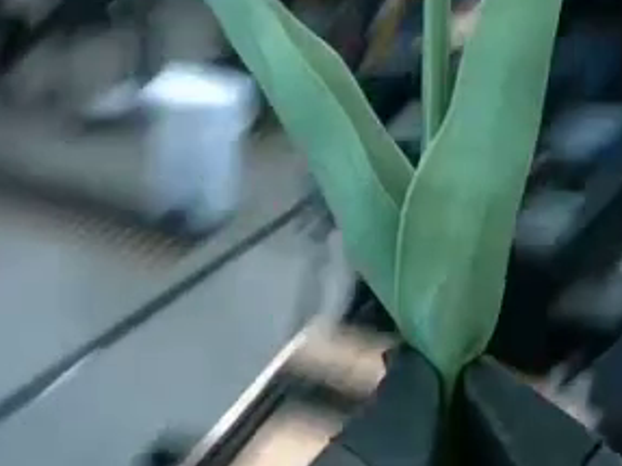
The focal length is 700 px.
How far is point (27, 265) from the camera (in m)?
2.711
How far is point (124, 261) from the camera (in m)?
2.859
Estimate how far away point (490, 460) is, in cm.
7.9
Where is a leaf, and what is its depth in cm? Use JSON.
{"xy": [460, 209], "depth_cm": 10.6}
